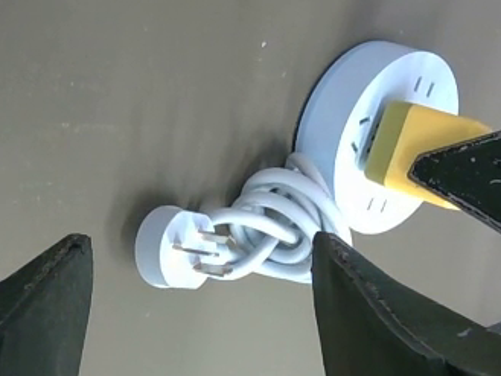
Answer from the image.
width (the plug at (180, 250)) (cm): 4.0
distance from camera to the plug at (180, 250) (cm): 25.2
